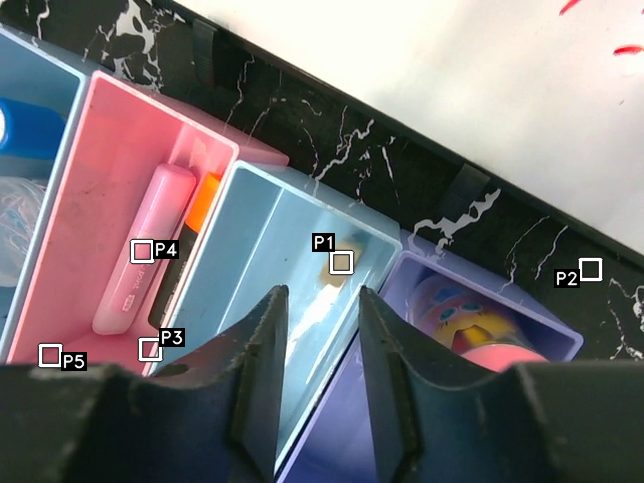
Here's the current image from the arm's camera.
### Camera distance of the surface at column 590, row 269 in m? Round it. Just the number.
0.20

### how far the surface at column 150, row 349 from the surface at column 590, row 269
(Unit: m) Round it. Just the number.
0.27

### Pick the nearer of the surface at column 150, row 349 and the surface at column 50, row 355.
surface at column 50, row 355

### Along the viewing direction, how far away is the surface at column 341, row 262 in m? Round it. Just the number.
0.17

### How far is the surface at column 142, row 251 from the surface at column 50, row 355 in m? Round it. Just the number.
0.08

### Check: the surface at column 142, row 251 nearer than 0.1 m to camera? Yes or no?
No

